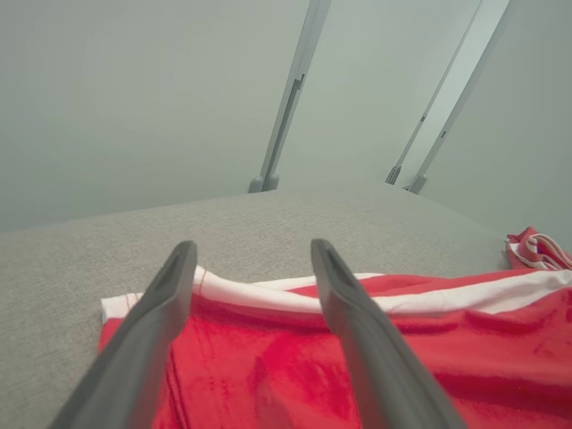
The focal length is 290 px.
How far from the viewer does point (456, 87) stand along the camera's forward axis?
1.273 meters

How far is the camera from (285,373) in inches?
5.21

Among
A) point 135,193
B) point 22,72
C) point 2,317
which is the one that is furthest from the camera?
point 135,193

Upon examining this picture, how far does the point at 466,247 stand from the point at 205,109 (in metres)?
0.502

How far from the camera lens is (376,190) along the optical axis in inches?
22.35

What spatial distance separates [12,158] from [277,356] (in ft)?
1.530

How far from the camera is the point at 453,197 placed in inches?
52.21

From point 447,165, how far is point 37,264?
1458 mm

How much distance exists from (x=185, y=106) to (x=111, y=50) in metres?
0.154

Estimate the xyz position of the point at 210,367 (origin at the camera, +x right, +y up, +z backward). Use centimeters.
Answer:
(-3.3, -6.9, -12.4)

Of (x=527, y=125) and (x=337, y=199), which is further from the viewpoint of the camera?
(x=527, y=125)

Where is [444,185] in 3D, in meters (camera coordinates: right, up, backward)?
(0.690, 0.127, -1.347)

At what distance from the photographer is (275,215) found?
1.112ft

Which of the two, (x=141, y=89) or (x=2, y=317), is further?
(x=141, y=89)

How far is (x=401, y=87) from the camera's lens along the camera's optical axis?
3.533 feet

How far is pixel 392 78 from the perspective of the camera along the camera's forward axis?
3.307 ft

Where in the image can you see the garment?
(465, 359)

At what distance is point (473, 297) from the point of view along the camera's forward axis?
0.207 metres
